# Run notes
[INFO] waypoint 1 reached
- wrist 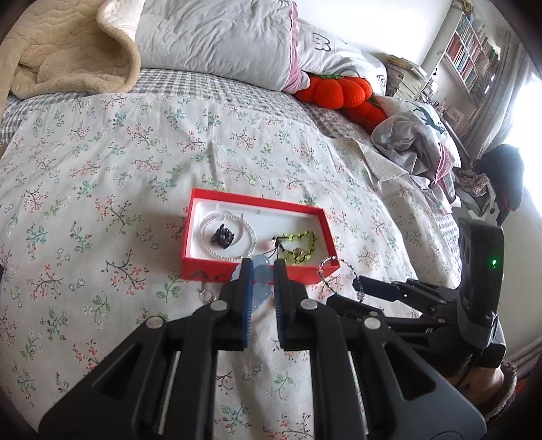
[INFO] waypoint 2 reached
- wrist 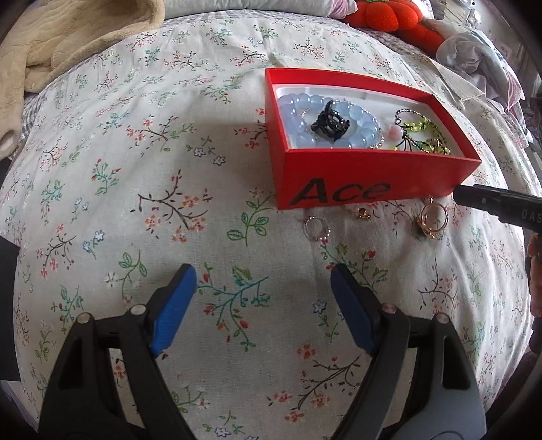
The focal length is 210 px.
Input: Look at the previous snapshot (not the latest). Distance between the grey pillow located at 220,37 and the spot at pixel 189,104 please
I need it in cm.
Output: approx. 33.4 cm
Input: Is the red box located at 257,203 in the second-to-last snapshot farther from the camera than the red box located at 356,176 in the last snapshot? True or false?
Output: true
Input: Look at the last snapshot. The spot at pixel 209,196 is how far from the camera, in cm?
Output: approx. 14.2 cm
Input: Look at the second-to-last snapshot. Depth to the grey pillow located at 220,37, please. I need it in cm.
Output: approx. 48.1 cm
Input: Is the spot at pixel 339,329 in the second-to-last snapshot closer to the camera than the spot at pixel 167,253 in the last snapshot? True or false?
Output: true
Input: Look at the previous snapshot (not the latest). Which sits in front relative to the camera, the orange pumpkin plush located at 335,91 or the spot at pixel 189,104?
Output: the spot at pixel 189,104
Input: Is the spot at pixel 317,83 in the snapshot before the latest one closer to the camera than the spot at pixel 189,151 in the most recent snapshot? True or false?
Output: false
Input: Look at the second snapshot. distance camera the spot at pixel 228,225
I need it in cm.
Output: approx. 13.3 cm
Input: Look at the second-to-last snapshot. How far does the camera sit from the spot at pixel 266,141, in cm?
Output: approx. 45.6 cm
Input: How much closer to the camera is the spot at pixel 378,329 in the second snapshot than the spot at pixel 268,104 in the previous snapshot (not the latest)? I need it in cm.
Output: 48.1 cm
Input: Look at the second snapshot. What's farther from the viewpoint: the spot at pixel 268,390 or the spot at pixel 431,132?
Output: the spot at pixel 431,132
